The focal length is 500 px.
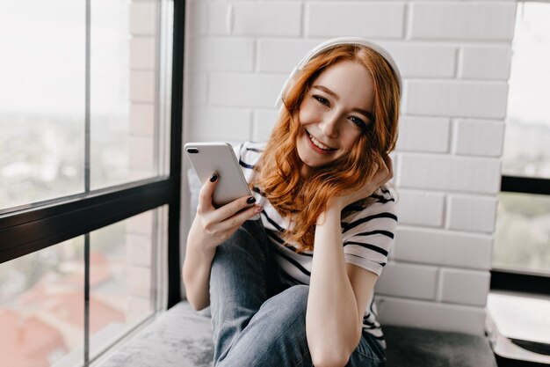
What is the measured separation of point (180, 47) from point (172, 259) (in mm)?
678

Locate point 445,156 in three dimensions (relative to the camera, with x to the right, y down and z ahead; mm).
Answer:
(489, -78, 1432)

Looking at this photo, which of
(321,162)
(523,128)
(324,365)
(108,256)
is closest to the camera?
(324,365)

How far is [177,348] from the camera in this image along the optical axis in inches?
46.8

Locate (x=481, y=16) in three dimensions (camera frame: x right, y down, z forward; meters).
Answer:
(0.57, -0.46, 1.37)

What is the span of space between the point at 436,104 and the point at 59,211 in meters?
1.03

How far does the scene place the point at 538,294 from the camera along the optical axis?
165 centimetres

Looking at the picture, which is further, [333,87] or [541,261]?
[541,261]

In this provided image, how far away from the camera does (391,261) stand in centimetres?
151

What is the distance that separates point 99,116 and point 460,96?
976mm

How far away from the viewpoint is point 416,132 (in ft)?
4.72

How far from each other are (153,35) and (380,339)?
1.05 metres

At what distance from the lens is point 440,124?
1.42m

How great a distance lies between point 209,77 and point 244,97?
134mm

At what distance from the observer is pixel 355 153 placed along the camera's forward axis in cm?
103

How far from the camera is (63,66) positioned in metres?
1.07

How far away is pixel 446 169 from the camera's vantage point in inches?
56.5

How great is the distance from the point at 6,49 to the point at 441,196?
3.77 ft

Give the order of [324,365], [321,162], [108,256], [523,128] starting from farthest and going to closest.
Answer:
1. [523,128]
2. [108,256]
3. [321,162]
4. [324,365]

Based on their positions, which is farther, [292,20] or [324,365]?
[292,20]

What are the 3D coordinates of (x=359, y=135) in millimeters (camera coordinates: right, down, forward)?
(176, -98, 1031)

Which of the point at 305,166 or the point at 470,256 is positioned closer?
the point at 305,166

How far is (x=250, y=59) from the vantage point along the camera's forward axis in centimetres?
153
